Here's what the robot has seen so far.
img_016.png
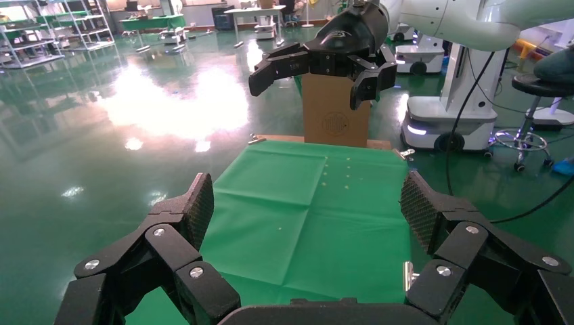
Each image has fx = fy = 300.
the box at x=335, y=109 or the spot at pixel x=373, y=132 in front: The box at x=335, y=109
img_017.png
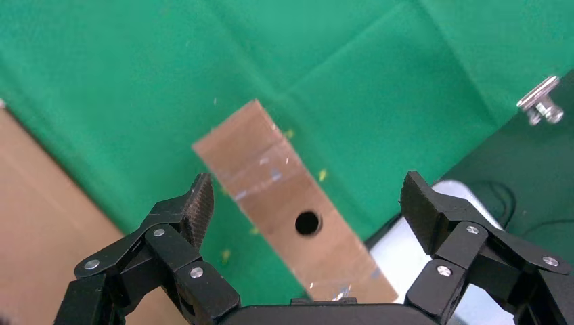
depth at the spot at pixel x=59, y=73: 38 centimeters
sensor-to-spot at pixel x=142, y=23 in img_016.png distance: 525 centimeters
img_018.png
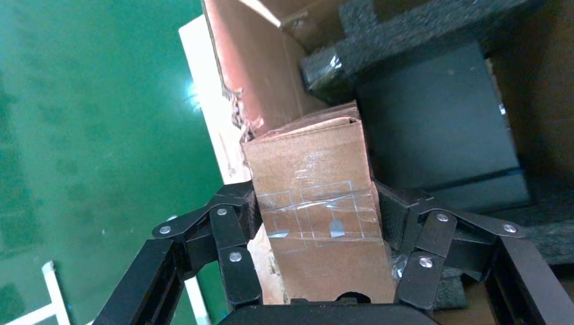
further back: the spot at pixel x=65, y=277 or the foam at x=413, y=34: The spot at pixel x=65, y=277
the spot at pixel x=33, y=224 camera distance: 61 centimeters
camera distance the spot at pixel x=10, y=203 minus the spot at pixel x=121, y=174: 9 centimeters
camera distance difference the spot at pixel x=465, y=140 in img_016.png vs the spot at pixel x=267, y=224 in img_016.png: 127 centimeters
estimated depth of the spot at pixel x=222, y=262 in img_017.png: 45 centimeters
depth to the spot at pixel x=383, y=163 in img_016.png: 101 centimeters
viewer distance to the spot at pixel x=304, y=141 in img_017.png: 44 centimeters
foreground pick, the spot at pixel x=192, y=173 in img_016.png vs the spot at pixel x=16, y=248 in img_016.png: The spot at pixel x=16, y=248 in img_016.png
